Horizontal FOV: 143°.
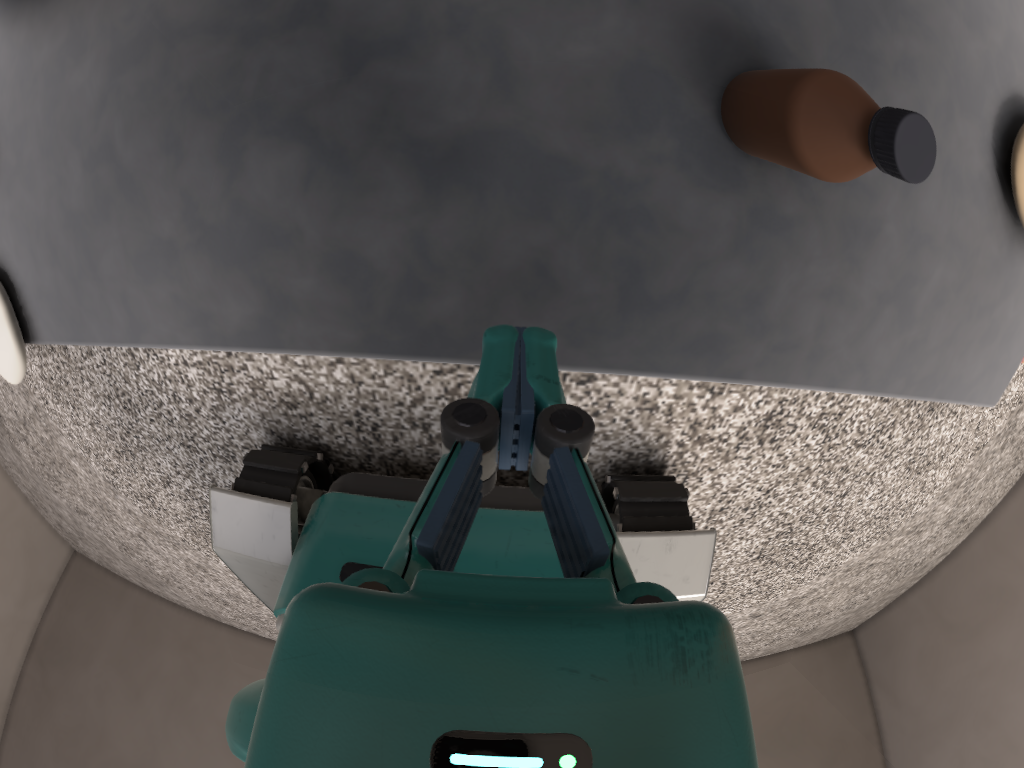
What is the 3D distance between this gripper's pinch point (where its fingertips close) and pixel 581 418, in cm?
3.9

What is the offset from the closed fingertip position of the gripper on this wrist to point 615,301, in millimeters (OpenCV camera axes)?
(68, -53, 130)

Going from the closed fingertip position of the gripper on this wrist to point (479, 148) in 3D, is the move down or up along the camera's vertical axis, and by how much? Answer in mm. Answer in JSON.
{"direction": "up", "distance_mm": 133}

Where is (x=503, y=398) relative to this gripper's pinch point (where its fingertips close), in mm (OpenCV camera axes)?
(-4, 6, -28)

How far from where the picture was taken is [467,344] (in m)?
0.291

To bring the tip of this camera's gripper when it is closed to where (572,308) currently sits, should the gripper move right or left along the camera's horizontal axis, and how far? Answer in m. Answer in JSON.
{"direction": "right", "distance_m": 0.039}

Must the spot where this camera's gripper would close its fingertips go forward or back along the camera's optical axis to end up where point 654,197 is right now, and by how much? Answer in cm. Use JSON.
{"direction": "forward", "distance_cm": 8.5}

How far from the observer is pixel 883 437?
0.412 m

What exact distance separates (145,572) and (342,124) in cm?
168.8

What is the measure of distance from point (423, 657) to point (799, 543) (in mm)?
792

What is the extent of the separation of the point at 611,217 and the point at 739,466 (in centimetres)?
36.3

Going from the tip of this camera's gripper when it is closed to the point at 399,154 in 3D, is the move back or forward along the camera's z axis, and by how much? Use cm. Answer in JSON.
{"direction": "forward", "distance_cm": 7.4}

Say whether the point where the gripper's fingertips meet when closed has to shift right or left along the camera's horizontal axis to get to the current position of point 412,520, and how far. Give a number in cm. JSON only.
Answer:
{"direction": "left", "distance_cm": 2.4}

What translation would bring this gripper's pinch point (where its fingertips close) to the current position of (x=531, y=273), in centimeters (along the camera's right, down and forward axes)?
(1.1, -6.9, 12.0)

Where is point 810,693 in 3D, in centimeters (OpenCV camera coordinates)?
(120.5, 125.0, 100.6)

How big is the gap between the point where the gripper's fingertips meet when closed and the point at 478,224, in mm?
141

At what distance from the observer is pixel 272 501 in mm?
334

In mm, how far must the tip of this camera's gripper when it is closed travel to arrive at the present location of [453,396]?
257

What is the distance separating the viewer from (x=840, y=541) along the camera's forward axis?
1.936ft

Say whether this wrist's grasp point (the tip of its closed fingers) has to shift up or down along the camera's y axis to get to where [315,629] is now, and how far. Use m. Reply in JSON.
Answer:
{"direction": "down", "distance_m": 0.036}
